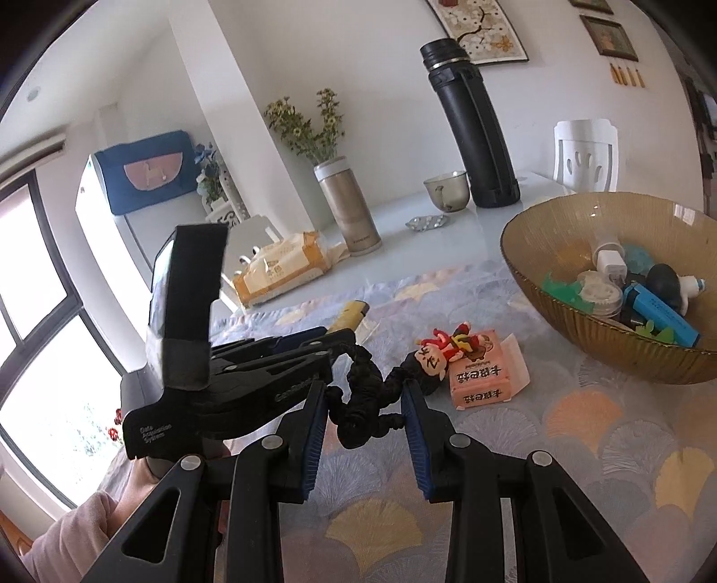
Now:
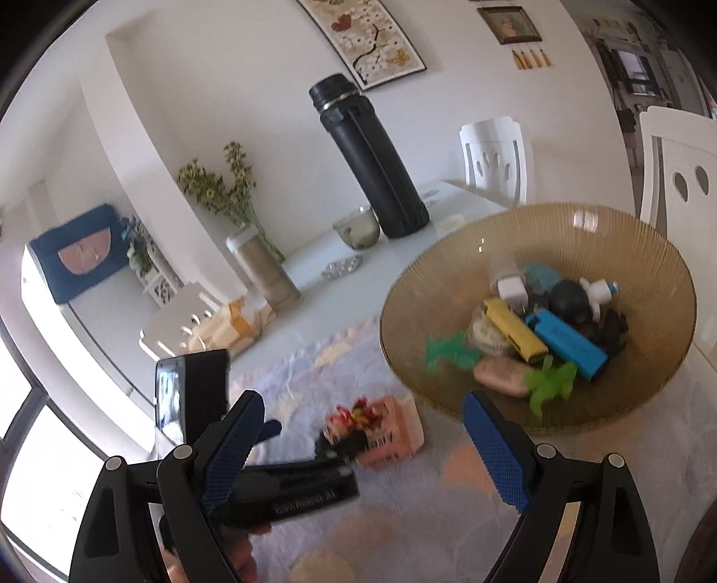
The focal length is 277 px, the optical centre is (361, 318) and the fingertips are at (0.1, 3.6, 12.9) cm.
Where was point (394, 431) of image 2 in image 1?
[499, 364]
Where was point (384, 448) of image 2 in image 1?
[486, 380]
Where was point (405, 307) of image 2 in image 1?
[519, 246]
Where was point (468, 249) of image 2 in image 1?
[574, 215]
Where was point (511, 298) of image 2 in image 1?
[613, 267]
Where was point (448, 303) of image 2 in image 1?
[552, 259]
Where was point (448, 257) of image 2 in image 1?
[556, 217]
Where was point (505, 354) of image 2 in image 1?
[611, 311]
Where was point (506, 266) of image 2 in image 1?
[609, 238]
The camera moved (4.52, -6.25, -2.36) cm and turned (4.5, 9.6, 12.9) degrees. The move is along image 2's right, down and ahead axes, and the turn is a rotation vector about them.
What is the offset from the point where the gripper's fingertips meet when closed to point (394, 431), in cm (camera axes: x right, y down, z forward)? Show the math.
Same point in image 1: (499, 364)
Lens distortion: too large to triangulate
Depth ≈ 20.4 cm
Right of the camera ≈ 2.6 cm
Down from the camera ≈ 8.9 cm
From the fingertips = (right, down, depth) - fingertips = (2.6, 8.9, 20.4) - (0.1, 3.6, 12.9) = (2.5, 5.3, 7.5) cm
Between the fingers? no
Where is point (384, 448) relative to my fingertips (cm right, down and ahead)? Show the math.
Same point in image 1: (486, 380)
Lens distortion: too large to triangulate
Depth ≈ 19.6 cm
Right of the camera ≈ 1.7 cm
Down from the camera ≈ 10.0 cm
From the fingertips = (right, down, depth) - fingertips = (1.7, 10.0, 19.6) - (0.1, 3.6, 12.9) = (1.6, 6.4, 6.7) cm
Between the fingers? no
